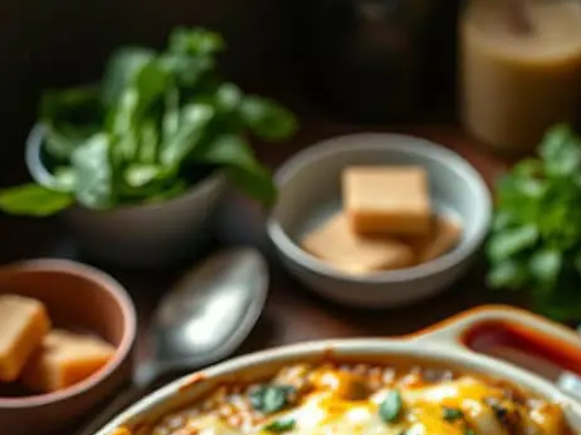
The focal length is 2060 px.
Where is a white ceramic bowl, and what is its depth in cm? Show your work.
Location: (325, 196)
Opposite edges: (271, 216), (489, 216)
Size in pixels = 489 − 271 = 218 px
Real size ≈ 10.4 cm
Distance from the camera = focal length × real size / size in pixels = 2060 × 10.4 / 218 = 98.3 cm
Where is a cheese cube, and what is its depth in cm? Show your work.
Location: (355, 249)
Opposite edges: (306, 236), (411, 263)
Size in pixels = √((411 − 306)² + (263 − 236)²) = 108 px
Real size ≈ 5.0 cm
Distance from the camera = focal length × real size / size in pixels = 2060 × 5.0 / 108 = 95.4 cm
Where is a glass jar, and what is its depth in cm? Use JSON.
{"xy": [532, 47], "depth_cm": 101.1}
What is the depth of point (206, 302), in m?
0.916
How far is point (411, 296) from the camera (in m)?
0.925
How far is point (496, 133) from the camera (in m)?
1.035
